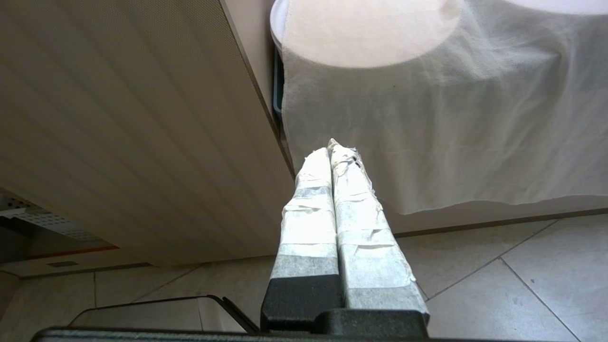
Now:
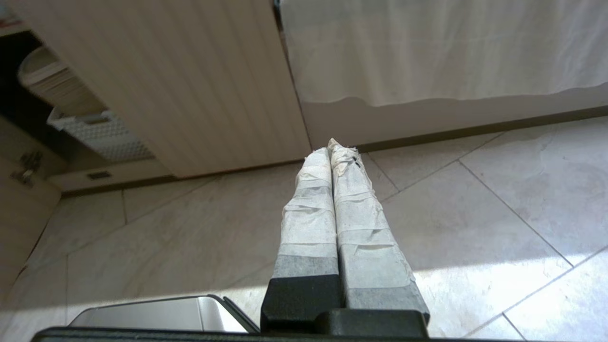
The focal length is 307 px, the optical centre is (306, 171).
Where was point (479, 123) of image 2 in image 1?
[528, 215]
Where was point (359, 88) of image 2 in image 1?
[385, 195]
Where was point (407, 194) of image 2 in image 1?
[439, 304]
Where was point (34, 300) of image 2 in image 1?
out of view
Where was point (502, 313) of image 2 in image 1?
out of view
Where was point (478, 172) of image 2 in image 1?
[527, 277]
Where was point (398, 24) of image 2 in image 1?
[446, 132]
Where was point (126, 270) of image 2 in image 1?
out of view
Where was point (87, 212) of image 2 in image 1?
[51, 300]
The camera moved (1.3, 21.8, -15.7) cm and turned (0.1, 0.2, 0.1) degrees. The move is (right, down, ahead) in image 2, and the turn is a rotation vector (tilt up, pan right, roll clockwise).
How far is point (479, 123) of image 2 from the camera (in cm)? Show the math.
Same point in image 1: (528, 215)
Lens distortion: small
With the camera's turn undone = (528, 215) rotated by (-0.1, -0.2, -0.1) degrees = (527, 215)
Parallax in y = 215 - 123 = 92 px
Pixels from centre = 215 - 171 = 44 px
Depth = (focal length * move down - pixels from centre * move ahead) / parallax = (307 * 21.8 - 44 * (-15.7)) / 92 = (6692.6 - (-690.8)) / 92 = 7383.4 / 92 = 80.3 cm
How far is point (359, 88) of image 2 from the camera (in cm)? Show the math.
Same point in image 1: (385, 195)
Lens distortion: small
With the camera's turn undone = (385, 195) rotated by (-0.1, -0.2, -0.1) degrees = (384, 195)
Parallax in y = 195 - 88 = 107 px
Pixels from centre = 195 - 171 = 24 px
Depth = (focal length * move down - pixels from centre * move ahead) / parallax = (307 * 21.8 - 24 * (-15.7)) / 107 = (6692.6 - (-376.8)) / 107 = 7069.4 / 107 = 66.1 cm
